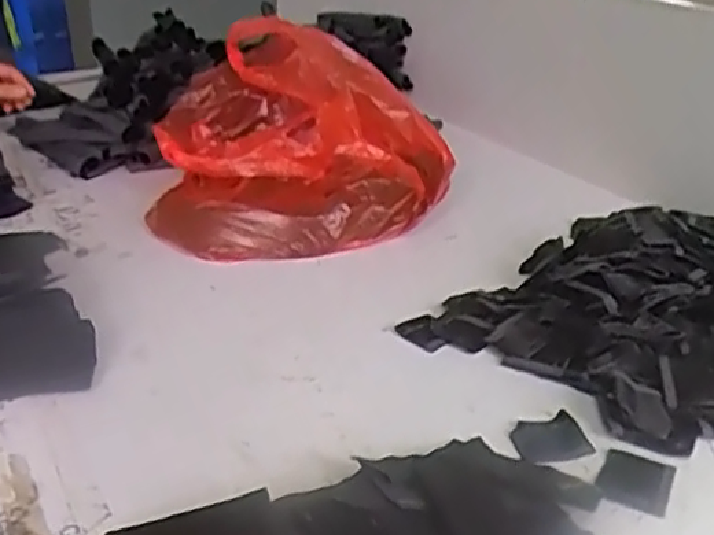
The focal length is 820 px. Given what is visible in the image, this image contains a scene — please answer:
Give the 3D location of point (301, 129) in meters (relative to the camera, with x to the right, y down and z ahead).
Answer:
(-0.077, -0.191, 1.134)

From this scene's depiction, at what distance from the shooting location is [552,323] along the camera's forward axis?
736 mm

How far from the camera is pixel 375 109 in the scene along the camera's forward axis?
1.004 metres

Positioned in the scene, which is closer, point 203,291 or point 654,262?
point 654,262

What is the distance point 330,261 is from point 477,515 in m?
0.440

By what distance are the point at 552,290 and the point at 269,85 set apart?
1.588ft

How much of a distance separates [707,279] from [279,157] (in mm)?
490

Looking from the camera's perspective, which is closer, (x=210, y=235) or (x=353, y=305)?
(x=353, y=305)

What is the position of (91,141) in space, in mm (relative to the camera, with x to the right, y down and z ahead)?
(-396, -187, 1213)

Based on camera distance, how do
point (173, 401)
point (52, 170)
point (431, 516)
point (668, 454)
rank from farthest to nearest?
point (52, 170)
point (173, 401)
point (668, 454)
point (431, 516)

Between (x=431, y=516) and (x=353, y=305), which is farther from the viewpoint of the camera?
(x=353, y=305)

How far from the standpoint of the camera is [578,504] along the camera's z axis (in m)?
0.561

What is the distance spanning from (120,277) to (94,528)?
37.1 cm

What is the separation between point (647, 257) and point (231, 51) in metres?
0.634

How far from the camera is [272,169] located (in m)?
0.991

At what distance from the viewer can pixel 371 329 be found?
768 millimetres

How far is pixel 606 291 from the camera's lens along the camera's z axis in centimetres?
72.9

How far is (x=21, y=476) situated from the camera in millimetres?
591

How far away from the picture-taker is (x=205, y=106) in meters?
1.108

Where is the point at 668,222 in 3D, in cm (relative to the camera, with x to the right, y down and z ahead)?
(29.9, -4.3, 79.7)

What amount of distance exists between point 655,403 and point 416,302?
24.8 cm

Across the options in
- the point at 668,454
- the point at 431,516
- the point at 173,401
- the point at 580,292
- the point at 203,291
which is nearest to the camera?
the point at 431,516

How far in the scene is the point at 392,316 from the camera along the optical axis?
785 mm
